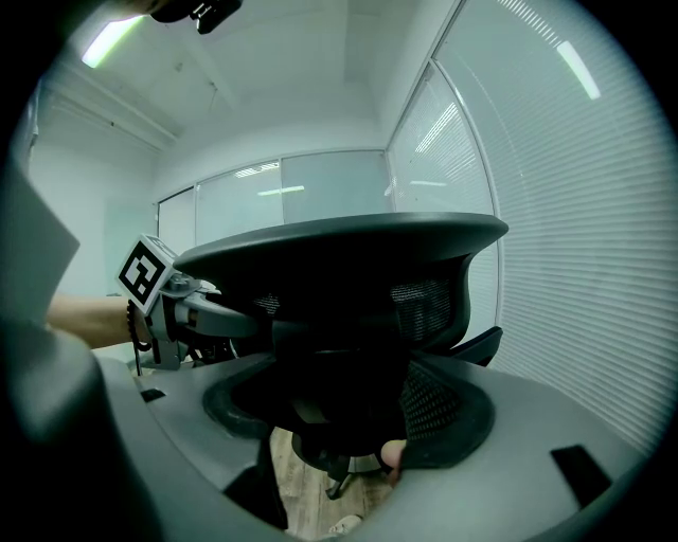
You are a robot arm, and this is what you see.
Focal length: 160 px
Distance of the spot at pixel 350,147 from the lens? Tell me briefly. Estimated at 1.7 m.
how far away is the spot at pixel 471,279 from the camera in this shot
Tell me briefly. The depth is 0.8 m.
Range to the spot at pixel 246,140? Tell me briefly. Close to 1.6 m.
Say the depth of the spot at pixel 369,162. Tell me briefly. The camera is 1.7 m from the spot at pixel 369,162.
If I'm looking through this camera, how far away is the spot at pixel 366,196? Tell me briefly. I'd estimate 1.7 m.
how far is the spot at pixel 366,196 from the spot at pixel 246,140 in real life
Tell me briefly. They're about 1.8 m apart.
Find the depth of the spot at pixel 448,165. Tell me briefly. 0.8 m from the camera.
